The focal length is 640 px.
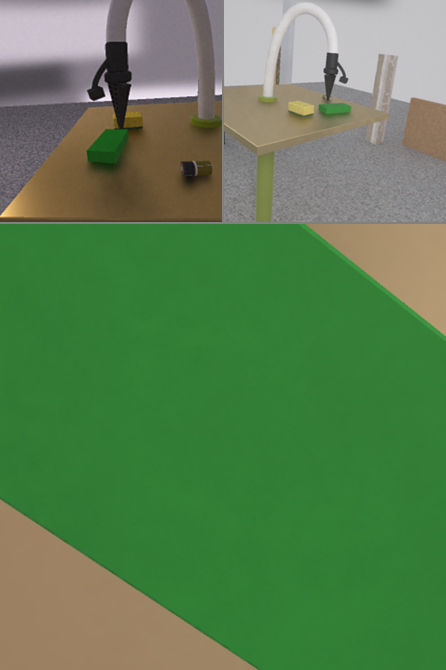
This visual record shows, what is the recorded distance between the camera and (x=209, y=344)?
104 millimetres

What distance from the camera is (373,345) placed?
10.4 cm

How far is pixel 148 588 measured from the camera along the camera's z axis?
11.3 cm

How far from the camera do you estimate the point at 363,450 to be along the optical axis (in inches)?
4.24

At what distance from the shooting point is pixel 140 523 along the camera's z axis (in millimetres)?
111

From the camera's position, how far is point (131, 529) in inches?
4.36

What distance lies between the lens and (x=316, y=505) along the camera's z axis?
4.32 inches

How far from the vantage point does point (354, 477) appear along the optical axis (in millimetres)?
109

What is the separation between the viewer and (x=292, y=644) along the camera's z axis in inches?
4.53
